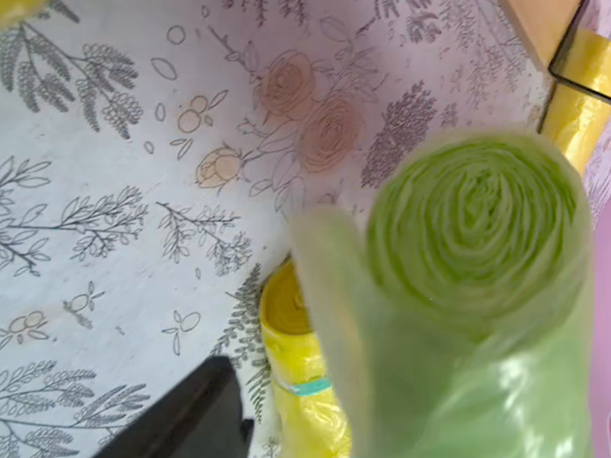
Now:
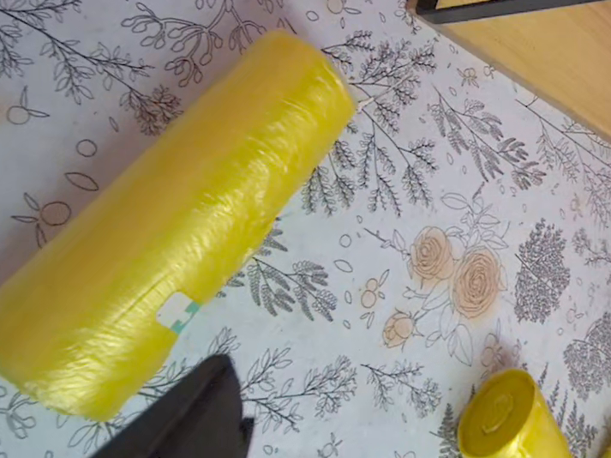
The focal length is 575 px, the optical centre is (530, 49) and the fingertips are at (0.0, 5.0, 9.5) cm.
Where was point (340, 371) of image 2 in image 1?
[123, 206]
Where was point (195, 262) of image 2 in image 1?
out of view
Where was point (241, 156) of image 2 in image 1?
out of view
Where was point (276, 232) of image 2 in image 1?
out of view
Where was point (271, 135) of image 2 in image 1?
out of view
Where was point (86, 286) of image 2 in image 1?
out of view
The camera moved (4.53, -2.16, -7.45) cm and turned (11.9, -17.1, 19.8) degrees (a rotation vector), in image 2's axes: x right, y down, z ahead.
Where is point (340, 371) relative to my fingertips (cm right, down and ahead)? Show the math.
Same point in image 1: (123, 206)
Lens distortion: small
With the camera's turn undone = (123, 206) rotated by (-11.9, 17.1, -19.8) degrees = (402, 410)
Shift in x = 402 - 340 = 62 px
Pixels from centre = 402 - 530 = -128 px
Depth = (focal length * move right - pixels from centre * move ahead) / shift = (575 * 4.53 - (-128) * (-7.45)) / 62 = (2604.75 - 953.6) / 62 = 1651.15 / 62 = 26.6 cm
Right of the camera: about -8.8 cm
Down from the camera: about 13.9 cm
Offset = (right, down, depth) - fingertips = (-8.8, 13.9, 26.6) - (0.0, 5.0, 9.5) = (-8.8, 8.9, 17.1) cm
If I closed now, would that point be between the fingertips? no
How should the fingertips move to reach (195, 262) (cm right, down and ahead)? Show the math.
Same point in image 1: out of view, so can't triangulate
Depth by eye: about 19.8 cm
Right of the camera: about -11.5 cm
Down from the camera: about 6.8 cm
Offset = (right, down, depth) - fingertips = (-11.5, 6.8, 19.8) - (0.0, 5.0, 9.5) = (-11.5, 1.8, 10.3) cm
If I closed now, would that point be between the fingertips? no
